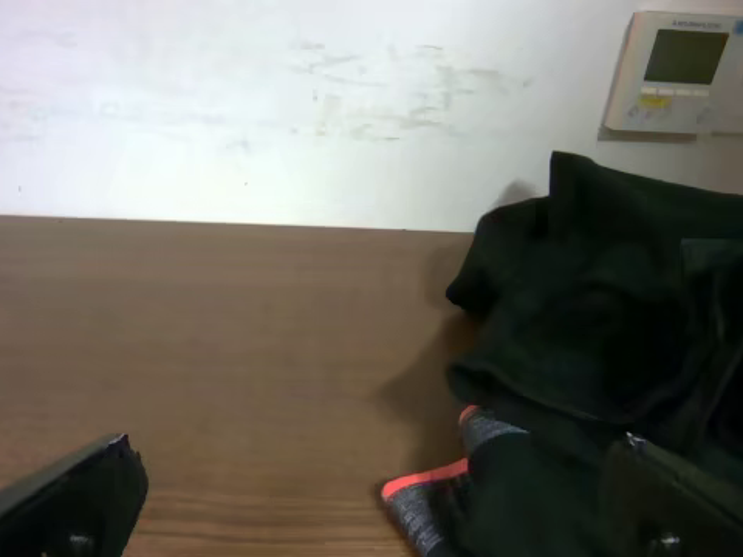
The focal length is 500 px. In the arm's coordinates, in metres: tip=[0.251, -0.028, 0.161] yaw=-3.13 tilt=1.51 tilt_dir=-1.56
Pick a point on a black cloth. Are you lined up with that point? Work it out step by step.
Black cloth: pixel (740, 365)
Going straight down, the gripper lands: below the picture
Gap right in the picture ~ 0.170 m
Gap up in the picture ~ 0.114 m
Picture right, in the arm's axes = (cos(yaw), sin(yaw)) = (cos(-3.13), sin(-3.13)) = (-1.000, -0.012)
Picture up, in the arm's axes = (-sin(yaw), cos(yaw)) = (0.012, -1.000)
Move = gap right * picture right + gap up * picture up = 0.170 * (-1.000, -0.012) + 0.114 * (0.012, -1.000) = (-0.169, -0.116) m
Target = tip + move = (0.251, -0.028) + (-0.169, -0.116) = (0.082, -0.144) m
Length of the move = sqrt((-0.169)**2 + (-0.116)**2) = 0.205 m
Lined up (within 0.02 m)? 0.205 >= 0.02, so no
